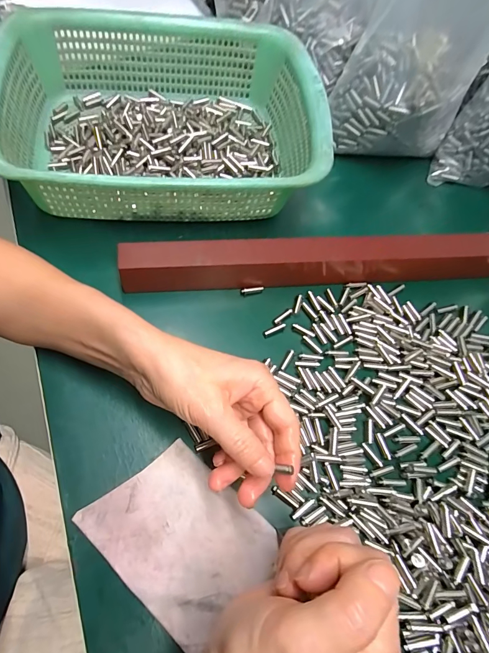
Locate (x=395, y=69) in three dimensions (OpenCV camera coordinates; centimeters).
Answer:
(14.1, -24.2, 37.8)

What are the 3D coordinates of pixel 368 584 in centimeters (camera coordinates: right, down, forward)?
(4.8, 10.2, 13.6)

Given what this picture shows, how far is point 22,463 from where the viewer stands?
0.368 metres

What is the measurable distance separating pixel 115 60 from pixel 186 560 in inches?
18.93

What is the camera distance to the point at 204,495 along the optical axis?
24.3 cm

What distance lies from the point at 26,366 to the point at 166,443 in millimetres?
322

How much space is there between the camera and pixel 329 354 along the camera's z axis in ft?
1.033

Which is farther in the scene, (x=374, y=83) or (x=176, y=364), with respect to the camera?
(x=374, y=83)

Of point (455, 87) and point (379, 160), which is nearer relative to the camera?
point (455, 87)

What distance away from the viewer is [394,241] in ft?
1.097

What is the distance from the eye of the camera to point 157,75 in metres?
0.406

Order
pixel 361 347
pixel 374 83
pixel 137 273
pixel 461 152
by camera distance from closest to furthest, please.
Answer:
pixel 137 273, pixel 361 347, pixel 374 83, pixel 461 152

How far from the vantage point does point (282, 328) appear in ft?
1.047

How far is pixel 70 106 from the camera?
388mm

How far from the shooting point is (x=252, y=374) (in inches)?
8.54

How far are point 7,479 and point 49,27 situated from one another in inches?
18.20

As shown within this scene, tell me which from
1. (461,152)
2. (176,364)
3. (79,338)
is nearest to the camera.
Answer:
(176,364)

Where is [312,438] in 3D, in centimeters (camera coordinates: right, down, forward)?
(5.1, 9.0, 27.5)

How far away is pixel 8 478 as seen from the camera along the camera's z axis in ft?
1.131

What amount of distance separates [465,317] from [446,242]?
0.072 m

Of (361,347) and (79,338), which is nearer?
(79,338)

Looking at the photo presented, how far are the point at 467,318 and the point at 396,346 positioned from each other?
83 mm

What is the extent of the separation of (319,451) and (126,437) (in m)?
0.149
